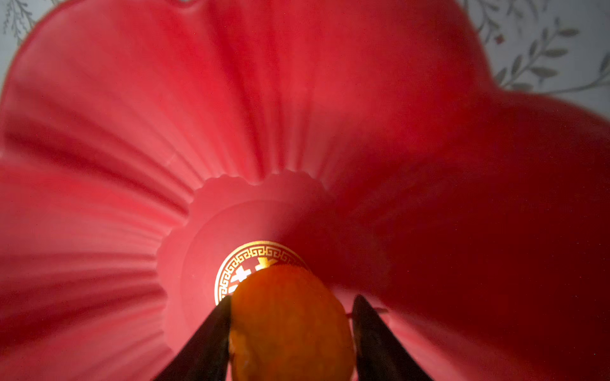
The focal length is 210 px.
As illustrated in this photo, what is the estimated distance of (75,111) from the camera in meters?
0.082

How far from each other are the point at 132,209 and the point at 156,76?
67mm

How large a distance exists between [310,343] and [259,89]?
8.7cm

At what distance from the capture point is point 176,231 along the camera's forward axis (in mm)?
122

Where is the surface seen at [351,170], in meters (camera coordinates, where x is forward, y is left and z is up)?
(0.095, -0.025, 0.006)

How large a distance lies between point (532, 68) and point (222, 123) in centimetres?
13.8

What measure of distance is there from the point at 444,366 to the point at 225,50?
0.146 metres

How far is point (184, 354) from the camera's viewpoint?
6.5 centimetres

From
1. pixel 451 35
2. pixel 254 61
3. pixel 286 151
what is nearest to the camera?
pixel 451 35

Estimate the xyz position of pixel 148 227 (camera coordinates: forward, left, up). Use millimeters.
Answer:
(118, 81, -21)

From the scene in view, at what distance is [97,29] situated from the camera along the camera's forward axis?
0.230ft

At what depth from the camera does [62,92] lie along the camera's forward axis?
0.078m

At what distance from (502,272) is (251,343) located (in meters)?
0.089

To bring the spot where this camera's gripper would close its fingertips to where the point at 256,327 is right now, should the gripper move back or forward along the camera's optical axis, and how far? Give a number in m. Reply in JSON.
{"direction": "back", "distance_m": 0.019}

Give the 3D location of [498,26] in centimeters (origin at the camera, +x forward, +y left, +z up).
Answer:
(9.4, -9.0, 6.6)

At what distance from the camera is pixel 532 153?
0.055m

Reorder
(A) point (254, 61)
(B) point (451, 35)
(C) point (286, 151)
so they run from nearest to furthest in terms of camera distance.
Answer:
(B) point (451, 35)
(A) point (254, 61)
(C) point (286, 151)

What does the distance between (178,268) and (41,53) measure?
103 millimetres

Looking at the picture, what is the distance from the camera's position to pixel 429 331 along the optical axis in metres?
0.095

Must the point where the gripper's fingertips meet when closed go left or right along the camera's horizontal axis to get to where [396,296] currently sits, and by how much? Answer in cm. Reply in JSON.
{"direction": "right", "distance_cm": 5.0}

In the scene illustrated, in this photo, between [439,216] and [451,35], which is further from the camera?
[439,216]

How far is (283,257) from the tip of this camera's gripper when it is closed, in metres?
0.025

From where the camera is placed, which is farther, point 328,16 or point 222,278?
point 222,278

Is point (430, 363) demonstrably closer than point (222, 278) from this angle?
Yes

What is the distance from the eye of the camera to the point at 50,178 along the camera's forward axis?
0.089 meters

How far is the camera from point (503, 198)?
6.5 centimetres

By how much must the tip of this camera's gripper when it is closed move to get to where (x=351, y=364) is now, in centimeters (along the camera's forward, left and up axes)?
(-1.9, -2.1, -0.9)
